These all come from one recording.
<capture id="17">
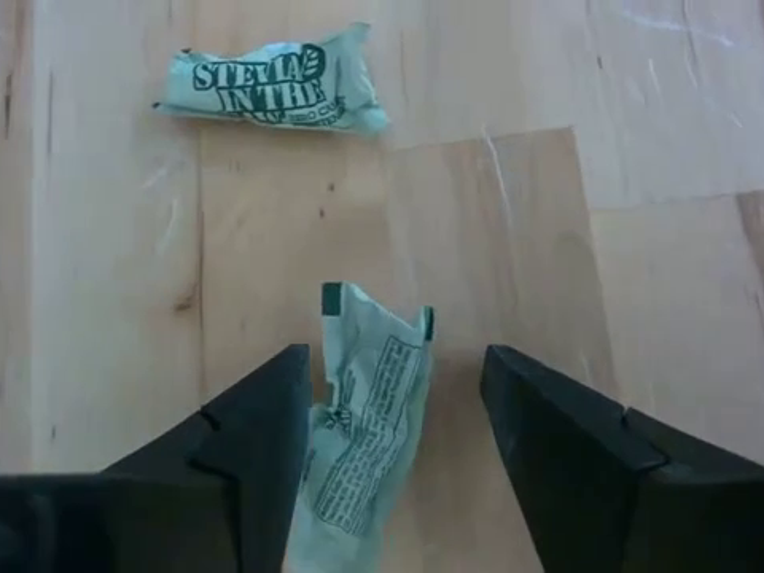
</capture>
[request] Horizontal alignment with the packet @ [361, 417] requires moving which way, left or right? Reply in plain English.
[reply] Measured against the claw, the packet @ [361, 417] lies left.
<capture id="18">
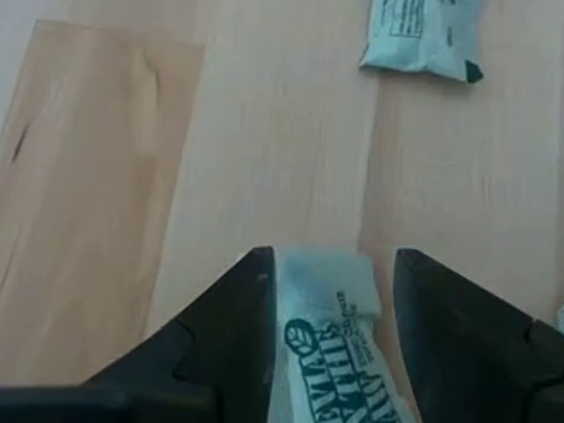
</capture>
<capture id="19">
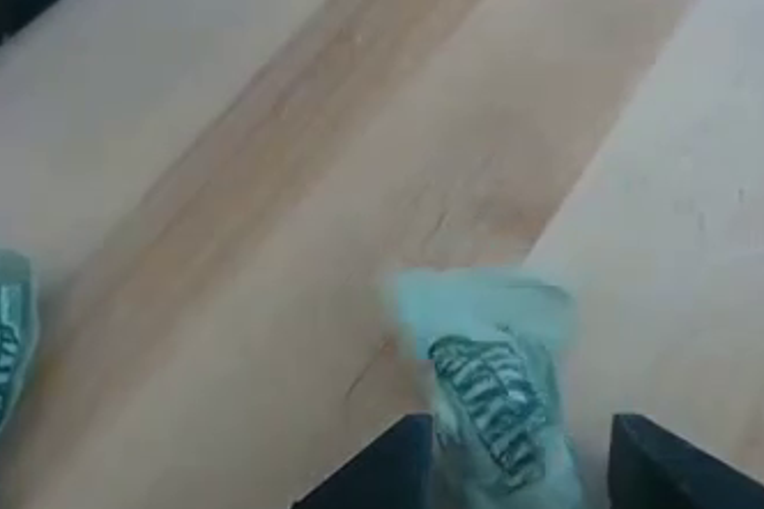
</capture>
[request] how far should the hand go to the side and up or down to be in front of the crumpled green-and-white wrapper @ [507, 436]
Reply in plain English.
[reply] Pointing the fingers straight at the crumpled green-and-white wrapper @ [507, 436] calls for a shift of 0.005 meters to the left and 0.004 meters up.
